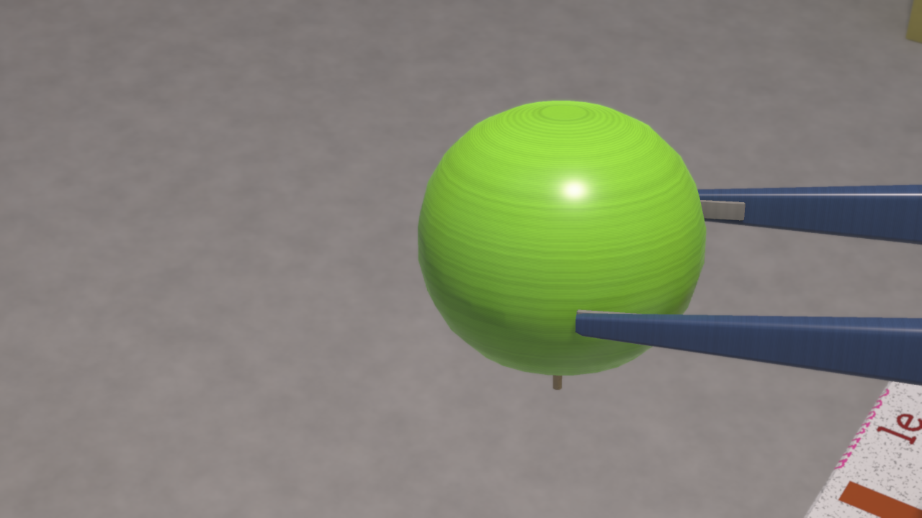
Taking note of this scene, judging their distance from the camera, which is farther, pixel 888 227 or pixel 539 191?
pixel 888 227

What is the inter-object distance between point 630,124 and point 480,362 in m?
1.765

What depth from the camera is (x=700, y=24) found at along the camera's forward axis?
9.833ft

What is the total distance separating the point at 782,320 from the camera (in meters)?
0.371

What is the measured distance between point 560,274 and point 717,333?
40 millimetres

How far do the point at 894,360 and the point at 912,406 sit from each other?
0.523 m

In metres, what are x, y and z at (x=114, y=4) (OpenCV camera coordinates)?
(-0.654, -0.480, 2.986)

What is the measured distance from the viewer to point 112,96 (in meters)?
2.710

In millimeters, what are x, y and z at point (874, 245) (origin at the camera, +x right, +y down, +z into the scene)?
(632, -20, 2417)

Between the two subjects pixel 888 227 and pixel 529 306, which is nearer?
pixel 529 306

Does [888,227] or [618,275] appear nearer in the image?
[618,275]

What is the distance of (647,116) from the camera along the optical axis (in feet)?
8.890

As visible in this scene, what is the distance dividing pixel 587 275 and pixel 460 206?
3.7 centimetres

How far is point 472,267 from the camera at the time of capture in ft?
1.279

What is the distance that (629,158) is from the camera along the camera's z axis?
39.1cm

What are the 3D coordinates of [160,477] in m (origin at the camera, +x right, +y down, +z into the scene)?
(-0.371, 0.270, 1.959)

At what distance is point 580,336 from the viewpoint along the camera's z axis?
39.0 cm

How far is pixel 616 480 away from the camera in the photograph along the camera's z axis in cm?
197.9

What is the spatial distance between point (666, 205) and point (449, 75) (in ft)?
7.993

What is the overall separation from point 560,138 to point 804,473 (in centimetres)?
168.8

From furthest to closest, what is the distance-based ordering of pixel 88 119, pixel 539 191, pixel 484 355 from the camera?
pixel 88 119 > pixel 484 355 > pixel 539 191

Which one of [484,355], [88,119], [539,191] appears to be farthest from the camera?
[88,119]

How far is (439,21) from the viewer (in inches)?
116.95
